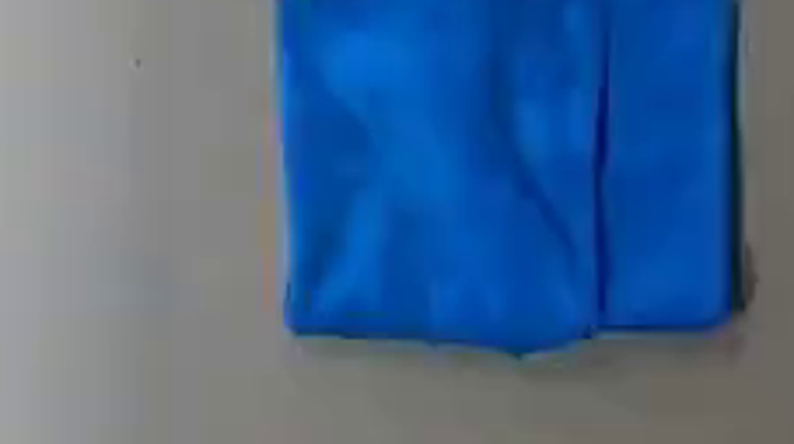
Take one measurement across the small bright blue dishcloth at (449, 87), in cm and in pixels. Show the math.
True size ≈ 17.2 cm
Opposite edges: (278, 87), (736, 87)
Apparent size = 736 - 278 = 458 px
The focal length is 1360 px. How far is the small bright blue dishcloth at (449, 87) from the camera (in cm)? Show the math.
Depth = focal length · true size / apparent size = 1360 · 17.2 / 458 = 51.1 cm
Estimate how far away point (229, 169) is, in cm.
52.3
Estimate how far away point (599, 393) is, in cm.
53.4
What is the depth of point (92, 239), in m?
0.531
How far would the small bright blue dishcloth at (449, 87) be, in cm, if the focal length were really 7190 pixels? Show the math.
Depth = focal length · true size / apparent size = 7190 · 17.2 / 458 = 270.0 cm
